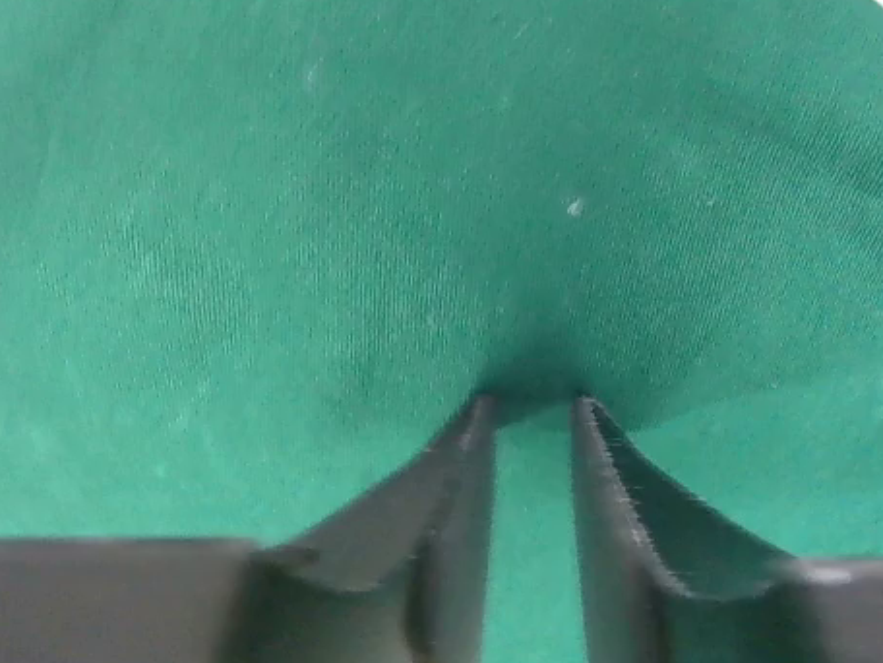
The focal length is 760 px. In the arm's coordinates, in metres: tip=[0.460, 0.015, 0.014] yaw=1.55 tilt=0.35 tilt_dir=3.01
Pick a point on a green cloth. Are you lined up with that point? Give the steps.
Green cloth: at (299, 146)
Where the gripper would land: (529, 415)
Offset right in the picture ~ -0.036 m
Offset up in the picture ~ 0.054 m
Picture right, in the arm's axes = (cos(yaw), sin(yaw)) = (cos(1.55), sin(1.55)) = (0.021, 1.000)
Picture up, in the arm's axes = (-sin(yaw), cos(yaw)) = (-1.000, 0.021)
Move = offset right * picture right + offset up * picture up = -0.036 * (0.021, 1.000) + 0.054 * (-1.000, 0.021) = (-0.055, -0.035) m
Goal = tip + move = (0.460, 0.015) + (-0.055, -0.035) = (0.405, -0.020) m
Distance to move = sqrt((-0.055)**2 + (-0.035)**2) = 0.065 m
Lined up (within 0.02 m)? 0.065 >= 0.02, so no
